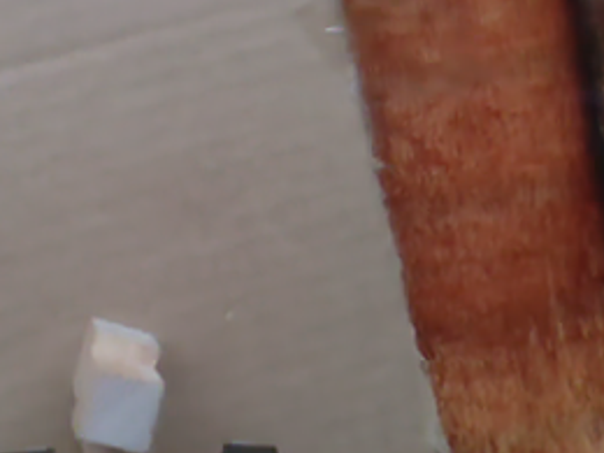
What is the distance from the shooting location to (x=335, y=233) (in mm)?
327

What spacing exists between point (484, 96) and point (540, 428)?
0.11 meters

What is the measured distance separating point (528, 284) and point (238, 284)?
0.318 ft

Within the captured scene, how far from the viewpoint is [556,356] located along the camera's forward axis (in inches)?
14.14

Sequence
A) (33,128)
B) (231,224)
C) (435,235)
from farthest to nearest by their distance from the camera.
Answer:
(435,235) > (231,224) > (33,128)

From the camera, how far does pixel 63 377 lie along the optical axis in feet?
1.01

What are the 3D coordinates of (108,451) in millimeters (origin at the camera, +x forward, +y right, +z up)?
(286, -53, -62)

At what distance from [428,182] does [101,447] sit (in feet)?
0.43

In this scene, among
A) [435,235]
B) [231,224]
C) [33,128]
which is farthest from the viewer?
[435,235]

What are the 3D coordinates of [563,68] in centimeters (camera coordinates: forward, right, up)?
(34.5, 8.2, 5.0)

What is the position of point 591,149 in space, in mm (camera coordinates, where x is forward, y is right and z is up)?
(352, 91, 25)

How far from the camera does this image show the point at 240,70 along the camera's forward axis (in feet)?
1.02

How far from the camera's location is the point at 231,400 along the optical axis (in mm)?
324

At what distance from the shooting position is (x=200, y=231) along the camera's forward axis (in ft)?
1.03

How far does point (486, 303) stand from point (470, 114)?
0.06m

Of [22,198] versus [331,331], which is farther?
[331,331]

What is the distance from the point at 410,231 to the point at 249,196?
0.06 m

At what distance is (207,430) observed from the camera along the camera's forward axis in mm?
324

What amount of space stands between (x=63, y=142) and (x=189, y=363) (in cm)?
7.7

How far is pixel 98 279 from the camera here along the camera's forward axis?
307 mm

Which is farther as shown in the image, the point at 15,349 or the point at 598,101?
the point at 598,101

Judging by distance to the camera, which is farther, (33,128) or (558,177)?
(558,177)

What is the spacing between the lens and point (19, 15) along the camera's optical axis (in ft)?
0.95
